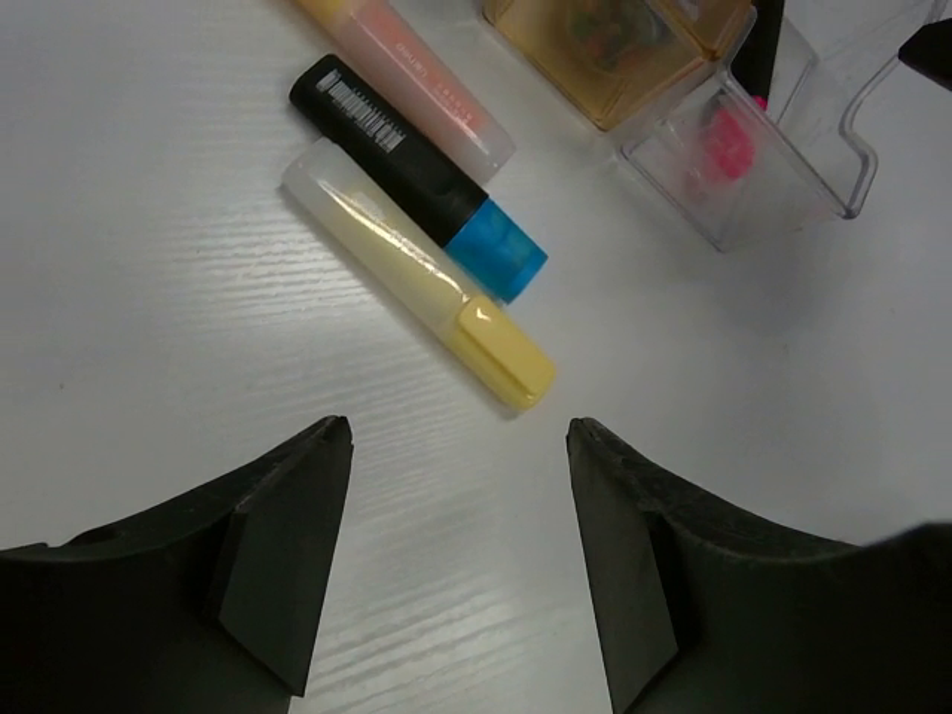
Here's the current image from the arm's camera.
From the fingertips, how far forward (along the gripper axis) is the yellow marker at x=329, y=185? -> 8.5cm.
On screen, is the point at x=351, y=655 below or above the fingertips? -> Below.
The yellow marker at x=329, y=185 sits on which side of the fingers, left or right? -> Left.
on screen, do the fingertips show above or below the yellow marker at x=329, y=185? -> Below.
